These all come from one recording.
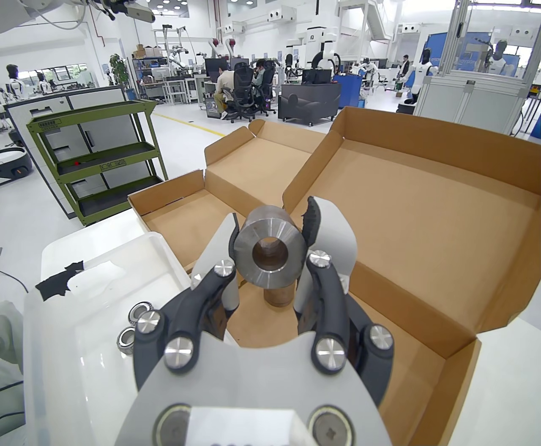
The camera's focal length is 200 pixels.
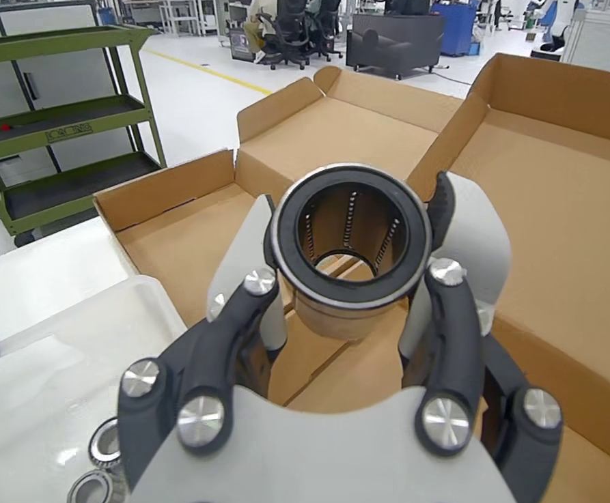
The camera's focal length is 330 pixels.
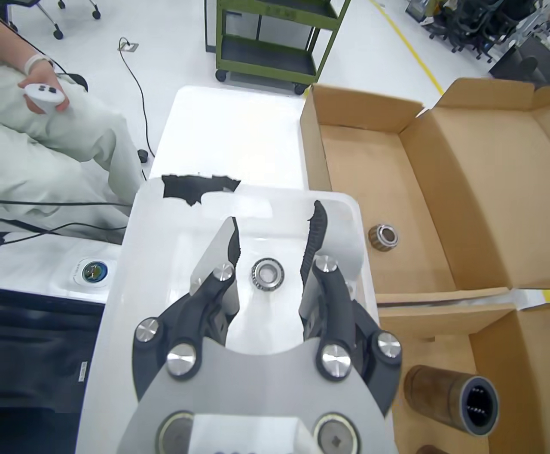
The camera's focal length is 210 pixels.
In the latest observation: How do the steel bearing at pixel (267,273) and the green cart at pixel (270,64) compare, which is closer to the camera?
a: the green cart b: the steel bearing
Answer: b
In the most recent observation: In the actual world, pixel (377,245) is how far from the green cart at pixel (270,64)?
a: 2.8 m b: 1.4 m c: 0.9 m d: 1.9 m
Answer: b
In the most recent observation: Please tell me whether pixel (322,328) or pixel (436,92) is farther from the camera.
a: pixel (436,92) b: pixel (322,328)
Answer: a
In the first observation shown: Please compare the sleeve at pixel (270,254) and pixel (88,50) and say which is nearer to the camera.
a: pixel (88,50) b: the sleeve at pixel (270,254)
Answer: b
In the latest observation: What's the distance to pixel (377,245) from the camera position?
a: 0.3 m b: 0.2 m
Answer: a
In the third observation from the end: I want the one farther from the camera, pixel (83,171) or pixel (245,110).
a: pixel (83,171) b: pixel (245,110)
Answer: b
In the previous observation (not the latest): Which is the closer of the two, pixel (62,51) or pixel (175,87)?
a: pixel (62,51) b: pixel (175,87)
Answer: a
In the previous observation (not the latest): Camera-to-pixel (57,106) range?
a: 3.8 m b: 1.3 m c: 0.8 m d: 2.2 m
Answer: b
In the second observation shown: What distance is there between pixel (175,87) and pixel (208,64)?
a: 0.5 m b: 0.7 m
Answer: b
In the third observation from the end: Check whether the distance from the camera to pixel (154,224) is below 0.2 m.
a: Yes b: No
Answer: b
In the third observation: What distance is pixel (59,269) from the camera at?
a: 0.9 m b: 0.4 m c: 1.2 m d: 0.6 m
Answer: b
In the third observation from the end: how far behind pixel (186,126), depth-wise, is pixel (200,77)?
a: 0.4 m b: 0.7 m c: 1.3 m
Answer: b
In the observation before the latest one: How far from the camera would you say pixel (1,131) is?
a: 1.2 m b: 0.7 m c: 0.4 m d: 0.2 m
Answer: a
